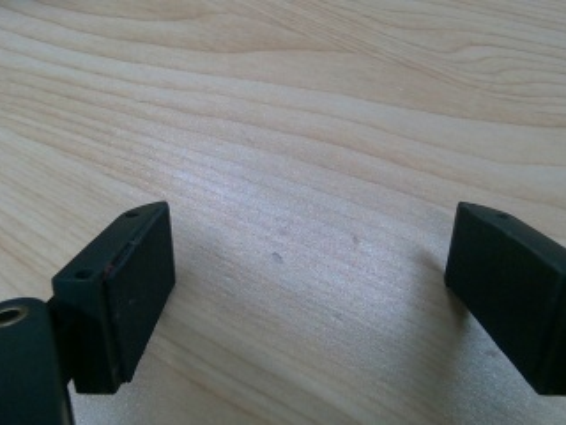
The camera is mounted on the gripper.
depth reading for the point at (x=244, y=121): 12.8 centimeters
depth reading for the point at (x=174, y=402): 8.9 centimeters
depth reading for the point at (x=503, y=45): 14.6 centimeters
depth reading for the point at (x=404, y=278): 10.3 centimeters
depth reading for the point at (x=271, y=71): 13.8 centimeters
